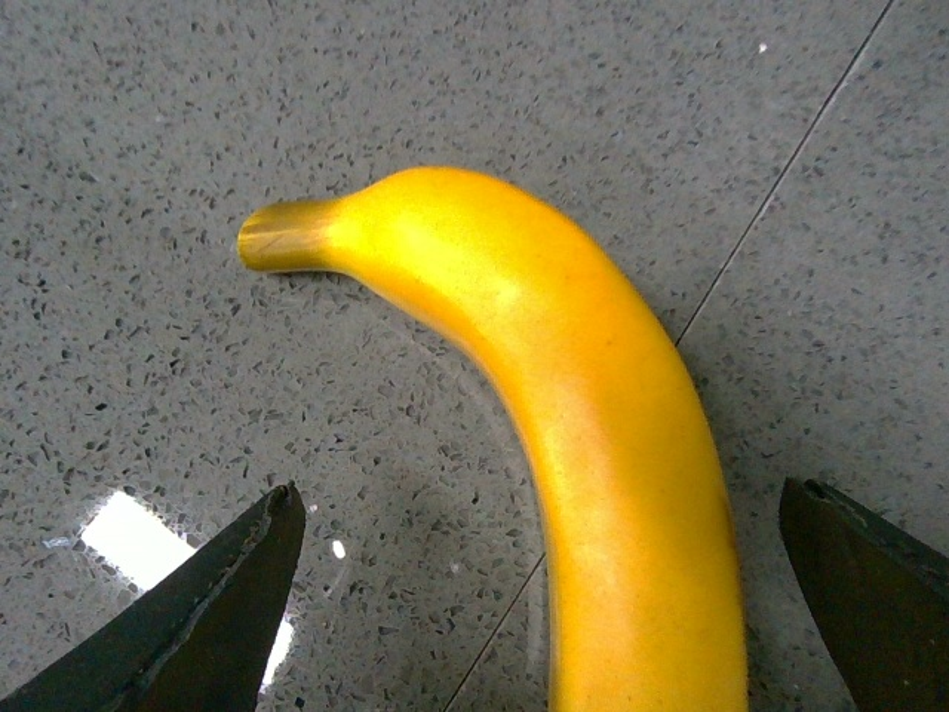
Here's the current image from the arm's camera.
Q: Robot, how far up or down in your own frame do you need to shift to line up with the banana seen at (593, 432)? Answer in a sentence.
A: You need 8 mm up.
Q: Tell me how far into the scene the banana seen at (593, 432) sits, measured from the camera. Tell me briefly.
A: 102 mm, roughly.
Q: Which direction and how far sideways to align the fingertips with the banana seen at (593, 432)? Tell me briefly.
A: Should be 12 mm right.
